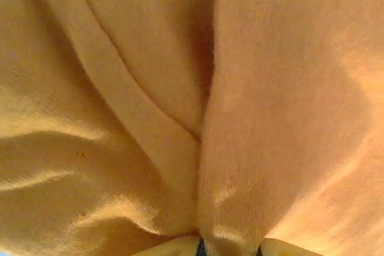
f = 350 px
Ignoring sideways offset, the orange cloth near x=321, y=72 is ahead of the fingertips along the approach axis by 2 centimeters.
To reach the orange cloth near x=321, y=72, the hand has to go right.
